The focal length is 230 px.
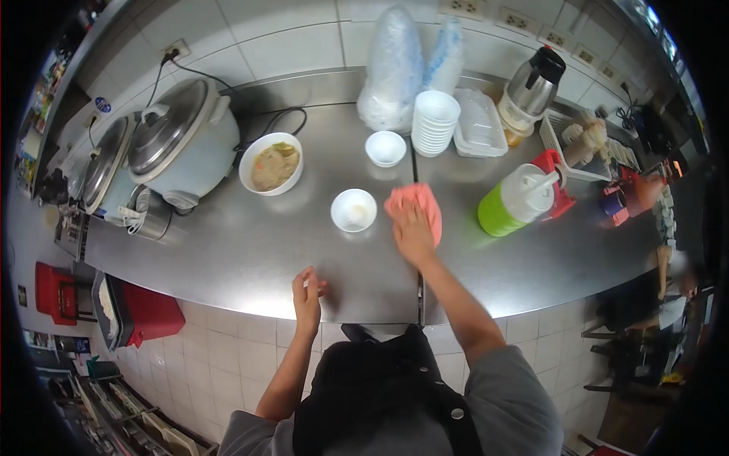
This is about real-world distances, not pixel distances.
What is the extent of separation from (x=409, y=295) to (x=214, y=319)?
5.220ft

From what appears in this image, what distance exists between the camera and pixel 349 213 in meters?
0.570

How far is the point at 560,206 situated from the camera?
55.0cm

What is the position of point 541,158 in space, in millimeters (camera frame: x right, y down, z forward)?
(559, -208, 561)

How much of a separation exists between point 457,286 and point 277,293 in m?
0.433

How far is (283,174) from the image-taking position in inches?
23.20

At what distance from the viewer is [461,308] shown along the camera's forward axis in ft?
1.331

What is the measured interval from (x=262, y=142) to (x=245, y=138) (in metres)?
0.112

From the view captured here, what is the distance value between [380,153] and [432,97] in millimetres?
203

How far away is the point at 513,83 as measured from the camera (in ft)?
1.545

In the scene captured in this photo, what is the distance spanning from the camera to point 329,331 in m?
1.361

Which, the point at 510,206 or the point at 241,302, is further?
the point at 241,302

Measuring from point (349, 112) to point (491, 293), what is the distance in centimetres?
70.4

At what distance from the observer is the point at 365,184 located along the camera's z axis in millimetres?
662

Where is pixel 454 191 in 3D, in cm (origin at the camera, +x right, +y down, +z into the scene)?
(26.4, -9.7, 64.8)

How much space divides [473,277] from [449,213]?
0.633 ft

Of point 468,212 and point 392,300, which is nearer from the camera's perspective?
point 392,300

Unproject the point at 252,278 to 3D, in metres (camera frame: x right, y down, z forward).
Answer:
(-0.306, 0.146, 0.570)

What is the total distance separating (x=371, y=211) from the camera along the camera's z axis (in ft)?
1.845

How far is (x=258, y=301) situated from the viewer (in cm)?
54.9
